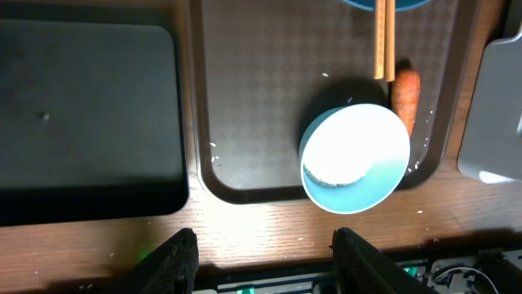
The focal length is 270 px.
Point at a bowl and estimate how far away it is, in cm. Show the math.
Pixel: (361, 126)
Edge pixels: (300, 167), (410, 150)
Apparent size = √((410 - 300)² + (167 - 150)²) = 111 px
True size ≈ 11.6 cm
Distance = focal length · true size / apparent size = 270 · 11.6 / 111 = 28.2 cm
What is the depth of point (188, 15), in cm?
23.8
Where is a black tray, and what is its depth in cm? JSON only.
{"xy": [93, 167], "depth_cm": 27.2}
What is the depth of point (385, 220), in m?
0.367
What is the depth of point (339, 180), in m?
0.319
